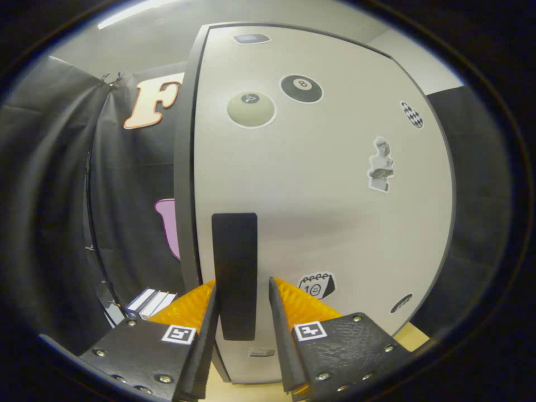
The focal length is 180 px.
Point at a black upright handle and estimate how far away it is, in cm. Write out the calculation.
Location: (234, 245)
Edge pixels: (215, 276), (257, 276)
Apparent size = 257 - 215 = 42 px
Actual size ~ 3.3 cm
Distance from the camera = focal length * actual size / apparent size = 180 * 3.3 / 42 = 14.1 cm
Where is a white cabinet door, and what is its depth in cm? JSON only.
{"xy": [330, 223], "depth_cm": 15.3}
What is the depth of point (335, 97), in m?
0.143
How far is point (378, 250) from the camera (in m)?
0.156
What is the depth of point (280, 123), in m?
0.144
